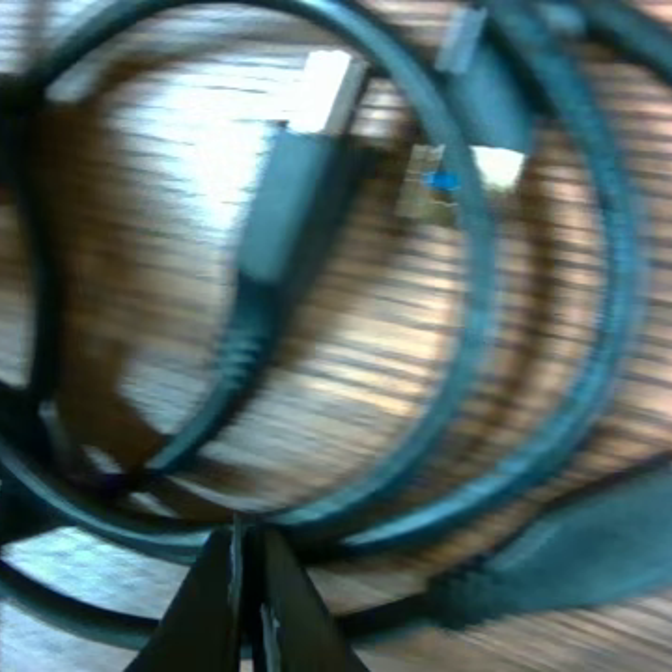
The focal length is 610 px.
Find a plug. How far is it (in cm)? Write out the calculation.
Position in the image: (652, 529)
Opposite edges: (583, 491), (621, 600)
Apparent size = √((621 - 583)² + (600 - 491)²) = 115 px
Actual size ≈ 1.6 cm
Depth = focal length × actual size / apparent size = 610 × 1.6 / 115 = 8.5 cm
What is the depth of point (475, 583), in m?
0.09
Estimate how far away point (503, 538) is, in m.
0.10
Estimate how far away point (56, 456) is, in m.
0.13
